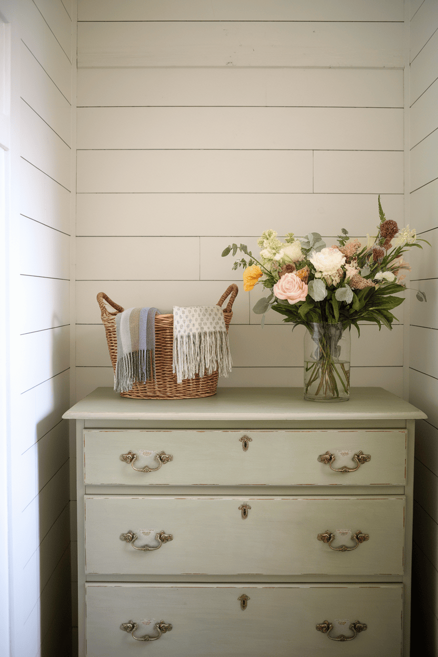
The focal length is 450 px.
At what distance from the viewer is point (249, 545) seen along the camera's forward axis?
1314mm

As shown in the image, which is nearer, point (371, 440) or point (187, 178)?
point (371, 440)

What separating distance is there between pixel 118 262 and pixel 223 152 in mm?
596

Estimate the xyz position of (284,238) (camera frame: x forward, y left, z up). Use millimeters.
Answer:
(1769, -259, 354)

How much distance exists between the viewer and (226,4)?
5.63ft

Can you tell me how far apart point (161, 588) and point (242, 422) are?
543mm

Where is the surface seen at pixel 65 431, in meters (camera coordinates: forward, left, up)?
(1.71, 0.59, -0.39)

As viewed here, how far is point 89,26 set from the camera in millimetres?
1726

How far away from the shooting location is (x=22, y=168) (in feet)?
4.17

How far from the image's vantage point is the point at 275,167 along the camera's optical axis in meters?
1.75

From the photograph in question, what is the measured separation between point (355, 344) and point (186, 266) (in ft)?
2.42

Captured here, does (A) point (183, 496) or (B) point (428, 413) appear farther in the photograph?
(B) point (428, 413)

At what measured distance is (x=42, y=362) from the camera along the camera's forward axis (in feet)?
4.79

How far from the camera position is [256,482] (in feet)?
4.31

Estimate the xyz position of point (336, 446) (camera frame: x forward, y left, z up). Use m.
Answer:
(1.32, -0.35, -0.35)

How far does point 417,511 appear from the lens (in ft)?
5.25

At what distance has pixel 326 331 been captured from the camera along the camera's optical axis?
4.64 feet

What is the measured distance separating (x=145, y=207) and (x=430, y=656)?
1849 mm

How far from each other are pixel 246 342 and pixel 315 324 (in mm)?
407

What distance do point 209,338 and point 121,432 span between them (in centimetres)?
39

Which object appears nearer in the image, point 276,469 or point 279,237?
point 276,469
